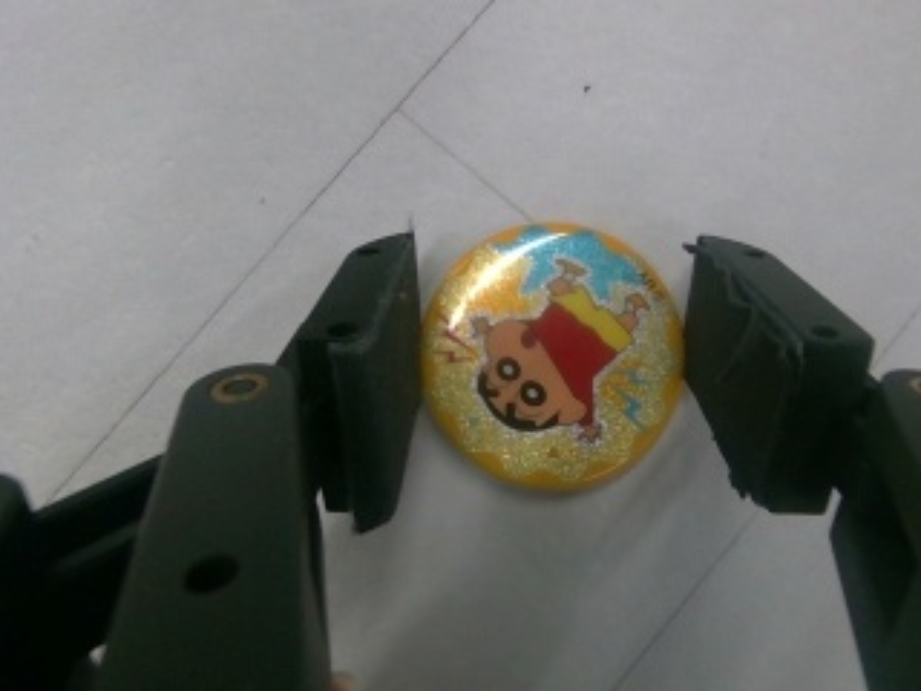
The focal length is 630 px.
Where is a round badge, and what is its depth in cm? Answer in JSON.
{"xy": [551, 323], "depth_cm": 10.1}
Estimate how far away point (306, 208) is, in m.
0.108
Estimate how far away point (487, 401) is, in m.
0.100
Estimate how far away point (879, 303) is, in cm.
10.7
